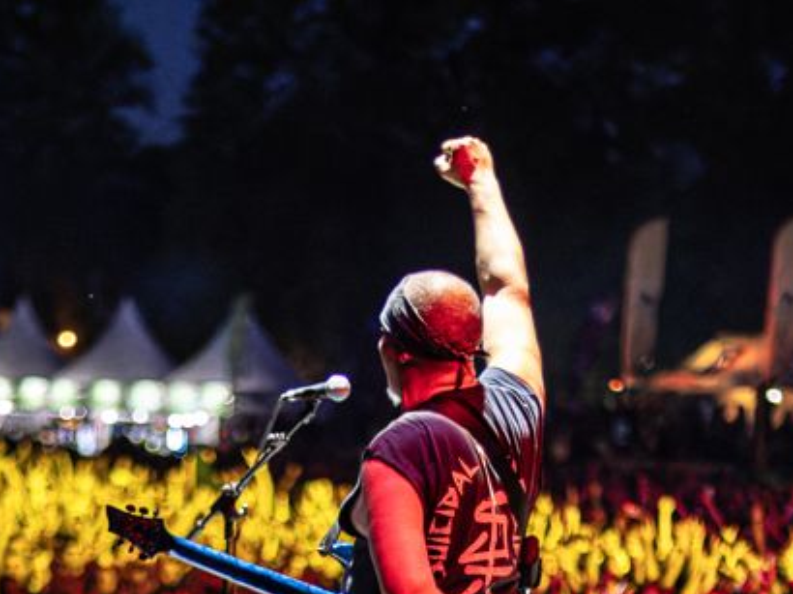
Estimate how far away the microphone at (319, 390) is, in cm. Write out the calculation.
Edge pixels: (280, 393), (351, 391)
Real size across the line of sight ~ 15.2 cm
Apparent size = sqrt((351 - 280)**2 + (393 - 391)**2) = 71 px
Focal length ~ 2260 px
Distance = focal length * real size / apparent size = 2260 * 15.2 / 71 = 483.8 cm
